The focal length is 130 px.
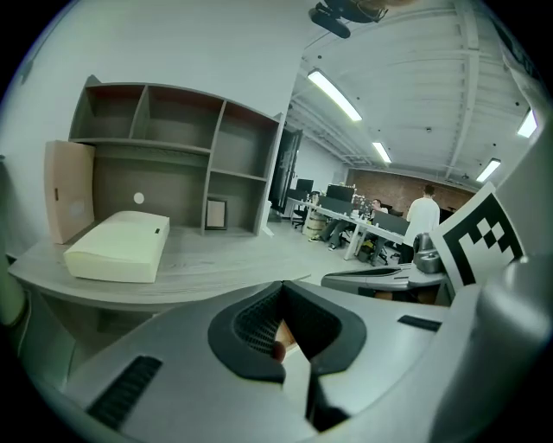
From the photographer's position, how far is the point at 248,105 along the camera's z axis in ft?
1.679

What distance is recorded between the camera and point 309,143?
351.3 centimetres

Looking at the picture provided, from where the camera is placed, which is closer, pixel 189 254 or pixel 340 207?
pixel 189 254

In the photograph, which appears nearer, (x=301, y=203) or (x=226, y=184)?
(x=226, y=184)

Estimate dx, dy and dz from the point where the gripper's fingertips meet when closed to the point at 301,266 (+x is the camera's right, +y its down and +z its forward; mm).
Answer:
(79, 119, 348)

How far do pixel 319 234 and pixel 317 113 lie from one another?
2.677 metres

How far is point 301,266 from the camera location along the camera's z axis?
1.489ft

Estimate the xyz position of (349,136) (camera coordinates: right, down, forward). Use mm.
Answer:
(1912, -2225, 2910)

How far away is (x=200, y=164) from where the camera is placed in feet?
1.661

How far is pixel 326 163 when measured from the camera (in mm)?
4064

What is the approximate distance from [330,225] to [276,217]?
1.525 metres

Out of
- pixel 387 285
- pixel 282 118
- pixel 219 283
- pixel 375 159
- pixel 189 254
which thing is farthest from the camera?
pixel 375 159

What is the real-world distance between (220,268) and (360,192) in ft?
17.217

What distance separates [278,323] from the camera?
0.309 ft

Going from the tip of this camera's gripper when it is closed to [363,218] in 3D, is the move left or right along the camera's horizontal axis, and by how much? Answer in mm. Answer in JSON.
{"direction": "right", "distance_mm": 1488}

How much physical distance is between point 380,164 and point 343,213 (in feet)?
10.925

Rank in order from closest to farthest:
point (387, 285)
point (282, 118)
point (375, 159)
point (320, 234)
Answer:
point (387, 285), point (282, 118), point (320, 234), point (375, 159)

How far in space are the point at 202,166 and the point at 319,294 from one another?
63.5 cm

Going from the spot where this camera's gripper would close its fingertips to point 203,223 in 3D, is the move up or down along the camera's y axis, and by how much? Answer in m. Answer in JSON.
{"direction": "up", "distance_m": 0.034}

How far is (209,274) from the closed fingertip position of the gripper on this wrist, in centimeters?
29.6

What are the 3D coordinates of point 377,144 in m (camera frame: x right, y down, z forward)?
(2.246, -1.707, 2.307)

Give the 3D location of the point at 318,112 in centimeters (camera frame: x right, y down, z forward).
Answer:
(85.6, -228.5, 226.3)

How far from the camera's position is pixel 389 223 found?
5.330 ft

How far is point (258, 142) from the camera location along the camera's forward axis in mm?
610

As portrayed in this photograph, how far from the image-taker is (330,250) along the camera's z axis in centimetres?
247.2

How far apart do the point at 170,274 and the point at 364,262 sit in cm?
281.5

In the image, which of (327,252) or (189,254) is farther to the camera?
(327,252)
